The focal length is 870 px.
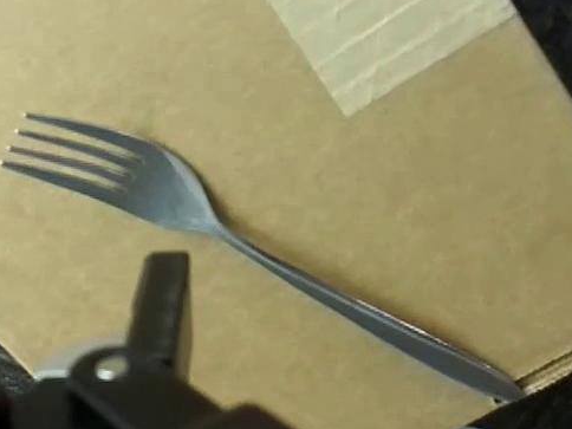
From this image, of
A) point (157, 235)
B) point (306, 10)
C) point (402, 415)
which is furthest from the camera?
point (402, 415)

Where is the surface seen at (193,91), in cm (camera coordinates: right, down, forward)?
(-2.9, -3.9, 27.3)

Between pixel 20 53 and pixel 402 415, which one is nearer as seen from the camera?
pixel 20 53

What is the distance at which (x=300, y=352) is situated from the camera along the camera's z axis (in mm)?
312

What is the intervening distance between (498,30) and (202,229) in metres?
0.113

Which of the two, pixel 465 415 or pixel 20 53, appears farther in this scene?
pixel 465 415

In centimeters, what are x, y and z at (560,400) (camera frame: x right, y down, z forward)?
(13.1, 8.9, 42.0)

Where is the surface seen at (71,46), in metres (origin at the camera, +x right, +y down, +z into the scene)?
(-0.067, -0.052, 0.267)

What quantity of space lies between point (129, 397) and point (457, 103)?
0.190m

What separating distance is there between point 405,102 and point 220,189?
6.7 cm

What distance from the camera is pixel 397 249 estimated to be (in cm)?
29.5

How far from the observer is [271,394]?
32.0 cm

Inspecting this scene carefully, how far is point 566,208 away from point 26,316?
190 millimetres

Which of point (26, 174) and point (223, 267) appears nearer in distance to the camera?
point (26, 174)

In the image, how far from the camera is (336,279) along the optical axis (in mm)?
300

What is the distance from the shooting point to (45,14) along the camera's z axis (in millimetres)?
263

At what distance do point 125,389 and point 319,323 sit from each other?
200 mm

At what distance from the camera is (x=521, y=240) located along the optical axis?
293 millimetres

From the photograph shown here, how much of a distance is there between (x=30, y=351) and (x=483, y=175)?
17.2 cm

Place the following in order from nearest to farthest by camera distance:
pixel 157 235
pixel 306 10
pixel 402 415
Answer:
pixel 306 10 → pixel 157 235 → pixel 402 415

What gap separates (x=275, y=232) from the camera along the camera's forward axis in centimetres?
29.3

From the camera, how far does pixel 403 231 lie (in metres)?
0.292

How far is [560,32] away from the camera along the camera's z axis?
0.343 m
